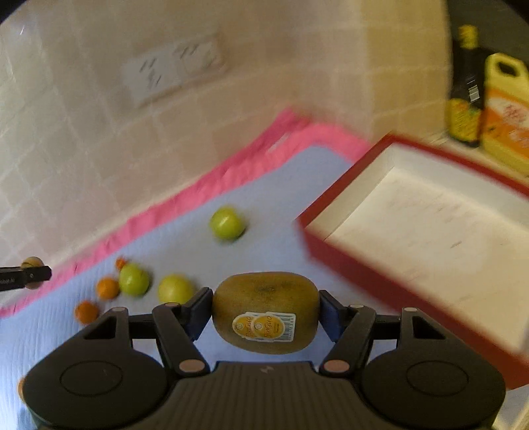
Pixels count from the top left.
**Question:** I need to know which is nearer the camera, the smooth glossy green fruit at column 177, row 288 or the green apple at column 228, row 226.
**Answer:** smooth glossy green fruit

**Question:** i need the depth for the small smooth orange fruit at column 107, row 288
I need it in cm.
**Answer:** 31.5

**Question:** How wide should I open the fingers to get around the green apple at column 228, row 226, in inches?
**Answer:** 1.8

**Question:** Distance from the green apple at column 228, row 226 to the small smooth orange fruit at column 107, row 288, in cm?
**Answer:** 21.3

